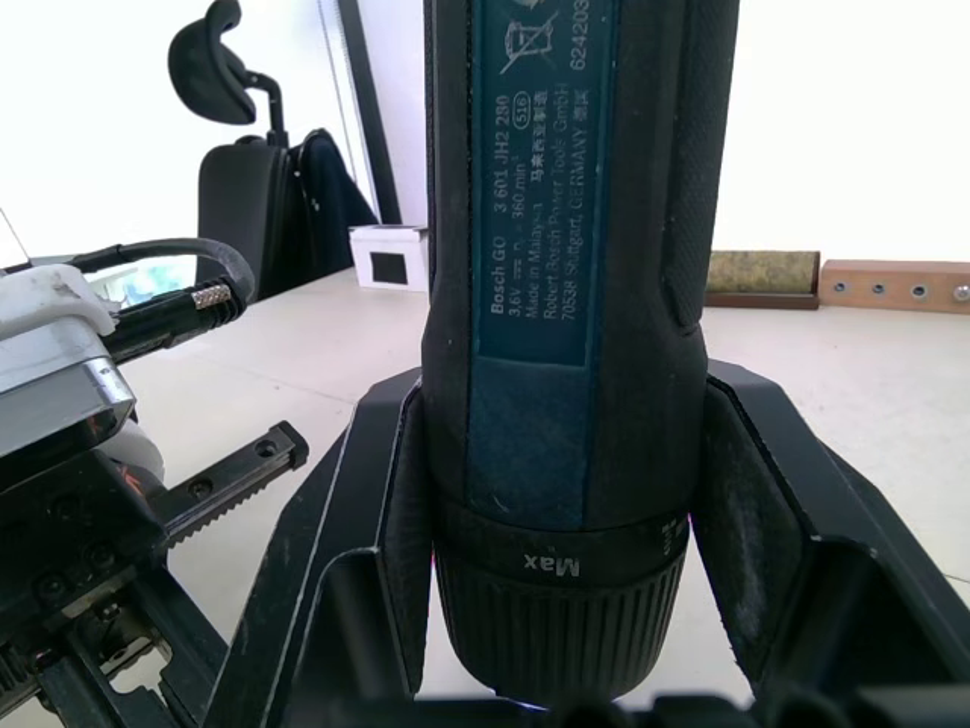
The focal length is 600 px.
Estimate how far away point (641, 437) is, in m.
0.070
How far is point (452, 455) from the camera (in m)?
0.075
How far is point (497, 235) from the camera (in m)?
0.066
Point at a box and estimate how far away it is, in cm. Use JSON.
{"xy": [388, 251], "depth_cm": 76.7}
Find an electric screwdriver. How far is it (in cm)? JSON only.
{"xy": [578, 112], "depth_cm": 6.0}
